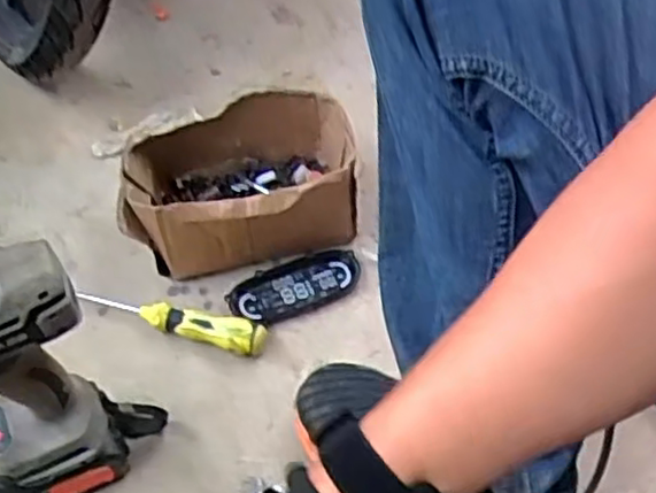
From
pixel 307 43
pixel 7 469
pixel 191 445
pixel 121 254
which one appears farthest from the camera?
pixel 307 43

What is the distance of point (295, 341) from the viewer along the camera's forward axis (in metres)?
0.711

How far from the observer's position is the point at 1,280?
45.2 centimetres

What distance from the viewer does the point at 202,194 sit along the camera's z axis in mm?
820

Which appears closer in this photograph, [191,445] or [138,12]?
[191,445]

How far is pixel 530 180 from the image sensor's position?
0.388 m

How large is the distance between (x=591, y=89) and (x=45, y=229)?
1.977ft

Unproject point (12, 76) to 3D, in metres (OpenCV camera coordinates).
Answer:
(-0.379, -0.204, 0.935)

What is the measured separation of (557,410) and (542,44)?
168mm

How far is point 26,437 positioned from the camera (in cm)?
56.5

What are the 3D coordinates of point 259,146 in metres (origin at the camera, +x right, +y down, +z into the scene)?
(-0.074, -0.106, 0.836)

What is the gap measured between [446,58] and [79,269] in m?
0.490

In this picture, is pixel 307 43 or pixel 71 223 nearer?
pixel 71 223

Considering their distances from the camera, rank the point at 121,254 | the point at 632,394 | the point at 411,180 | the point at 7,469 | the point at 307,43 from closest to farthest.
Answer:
1. the point at 632,394
2. the point at 411,180
3. the point at 7,469
4. the point at 121,254
5. the point at 307,43

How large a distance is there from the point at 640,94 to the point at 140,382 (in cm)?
48.3

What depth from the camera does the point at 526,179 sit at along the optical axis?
0.390 m

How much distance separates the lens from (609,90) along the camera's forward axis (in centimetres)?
36.3

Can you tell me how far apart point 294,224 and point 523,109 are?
14.85 inches

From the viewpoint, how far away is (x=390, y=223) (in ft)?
1.662

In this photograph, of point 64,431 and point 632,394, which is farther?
point 64,431

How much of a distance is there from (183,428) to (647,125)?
0.483m

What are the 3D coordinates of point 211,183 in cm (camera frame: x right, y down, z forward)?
(-12.3, -6.7, 82.8)

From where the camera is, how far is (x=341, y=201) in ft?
2.416
